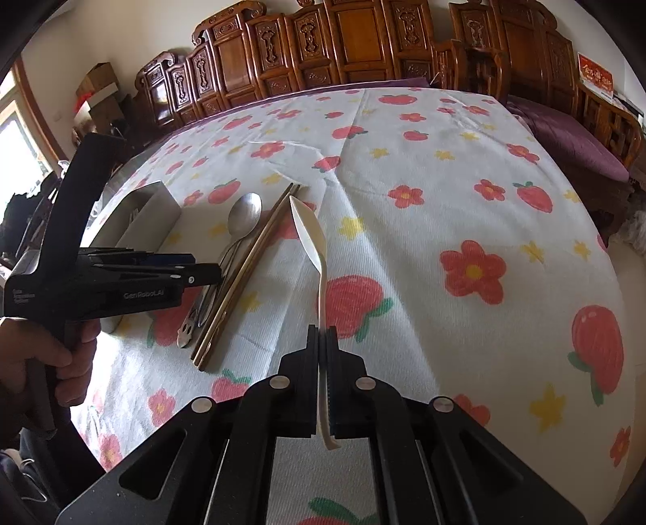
is the spot at [126, 262] more distant from the lens than the spot at [409, 116]
Yes or no?
=> no
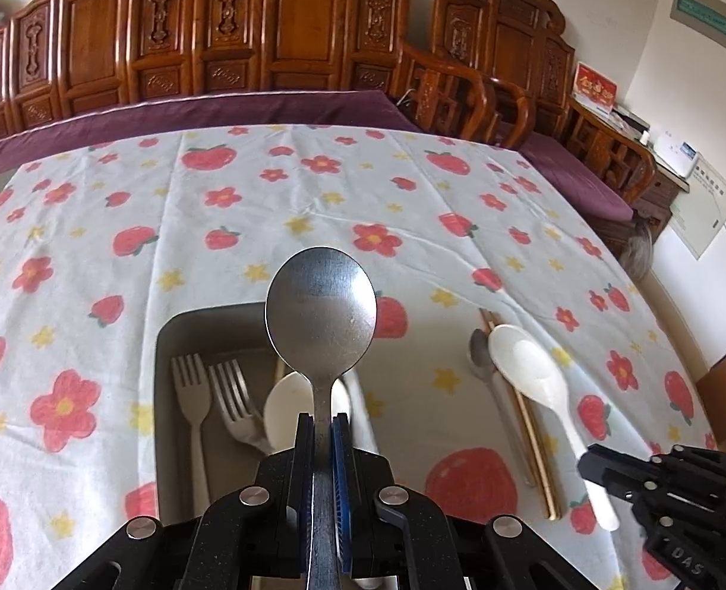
is the spot at [482, 335] more distant from the lens than the spot at [176, 340]
Yes or no?
=> yes
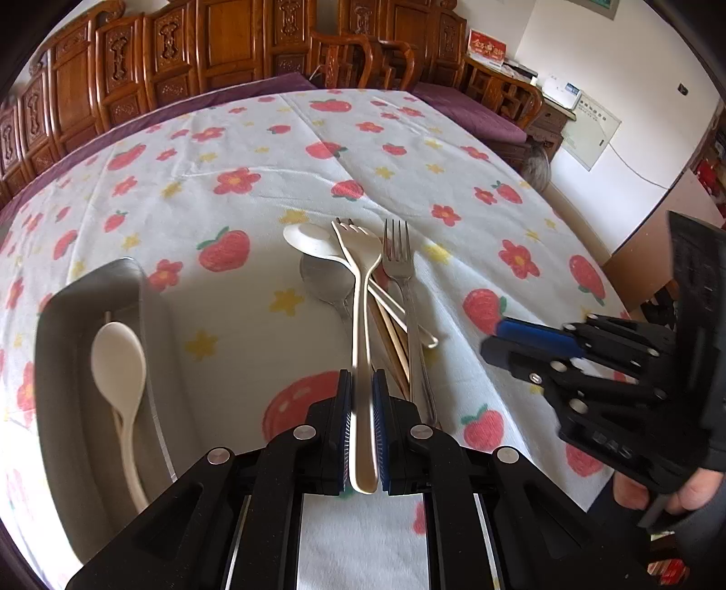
is the spot at [339, 251] more distant from the lens than the spot at [369, 426]
Yes or no?
=> yes
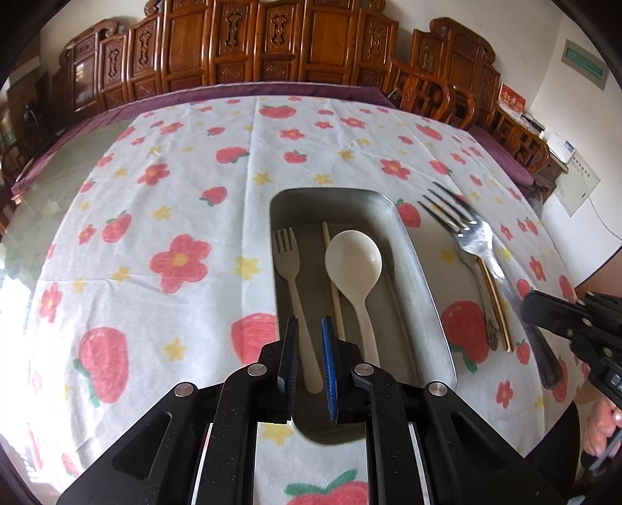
is the spot at [201, 312] more distant from the lens than the spot at [442, 215]
Yes or no?
=> no
